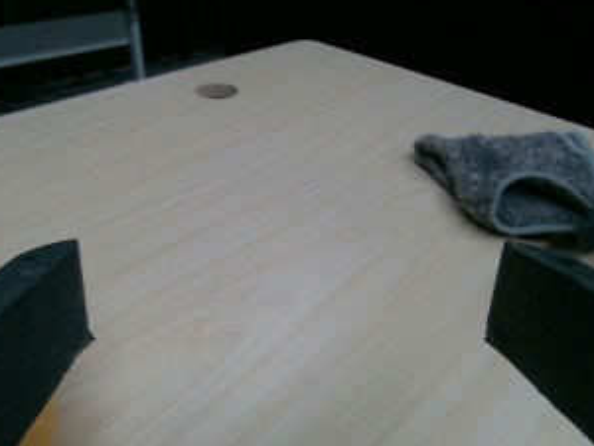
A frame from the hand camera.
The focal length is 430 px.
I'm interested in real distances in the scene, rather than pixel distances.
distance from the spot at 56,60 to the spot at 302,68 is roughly 76.3 inches
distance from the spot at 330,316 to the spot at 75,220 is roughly 7.5 inches
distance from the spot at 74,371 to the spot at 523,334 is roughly 7.9 inches
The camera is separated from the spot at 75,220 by 11.5 inches.
